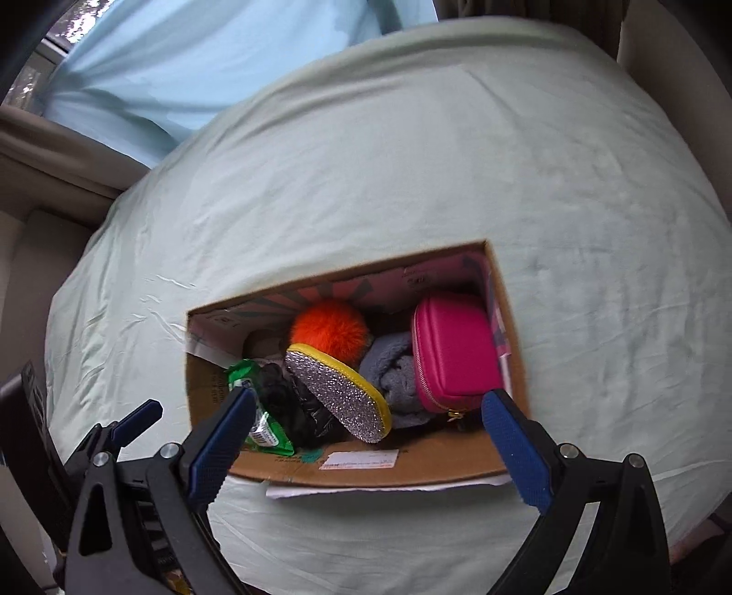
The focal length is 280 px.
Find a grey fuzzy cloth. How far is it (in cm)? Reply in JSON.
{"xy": [387, 366], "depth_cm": 21.5}
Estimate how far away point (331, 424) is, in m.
0.252
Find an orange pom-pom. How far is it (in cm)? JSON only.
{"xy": [331, 325], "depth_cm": 23.1}
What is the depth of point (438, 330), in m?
0.201
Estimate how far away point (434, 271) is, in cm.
20.4
